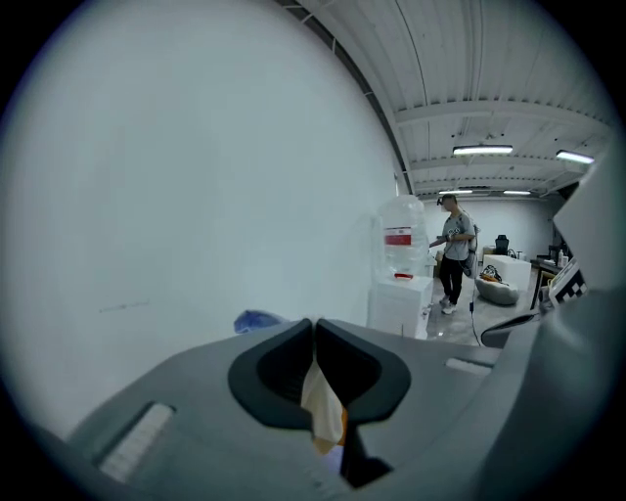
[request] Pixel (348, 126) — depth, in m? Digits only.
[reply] 0.727
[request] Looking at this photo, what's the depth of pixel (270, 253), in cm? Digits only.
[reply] 35.5
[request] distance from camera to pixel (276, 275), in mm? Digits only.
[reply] 367
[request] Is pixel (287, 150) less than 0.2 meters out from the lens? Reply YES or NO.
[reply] NO
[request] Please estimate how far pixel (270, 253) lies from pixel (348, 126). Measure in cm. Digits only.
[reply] 89.6
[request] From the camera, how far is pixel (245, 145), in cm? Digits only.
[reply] 29.0
